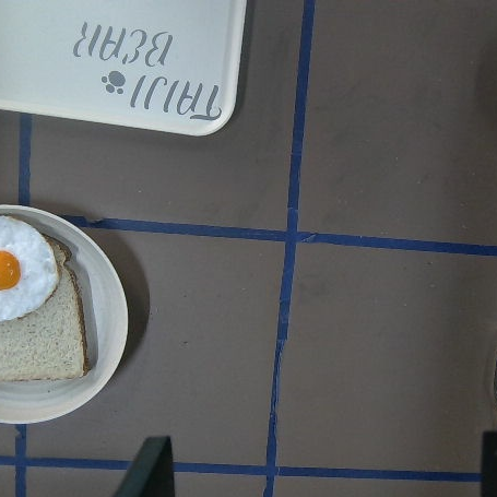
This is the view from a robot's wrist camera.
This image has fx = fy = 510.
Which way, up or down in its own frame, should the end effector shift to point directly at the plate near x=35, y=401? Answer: Down.
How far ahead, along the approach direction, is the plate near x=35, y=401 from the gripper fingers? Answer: 308 millimetres.
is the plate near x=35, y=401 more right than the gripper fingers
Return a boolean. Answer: False
